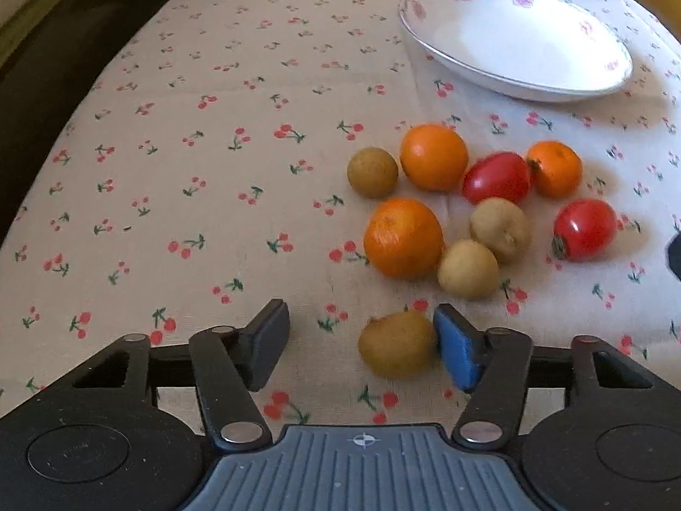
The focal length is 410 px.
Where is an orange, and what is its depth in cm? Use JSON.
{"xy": [402, 242], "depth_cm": 16.5}
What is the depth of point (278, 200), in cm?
20.7
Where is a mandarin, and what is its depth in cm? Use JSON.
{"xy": [556, 166], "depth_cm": 19.7}
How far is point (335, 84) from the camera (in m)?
0.265
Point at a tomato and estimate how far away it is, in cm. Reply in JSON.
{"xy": [586, 225], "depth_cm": 17.4}
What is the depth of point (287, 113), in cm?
24.7
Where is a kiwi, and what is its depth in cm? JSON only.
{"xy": [396, 345], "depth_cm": 14.4}
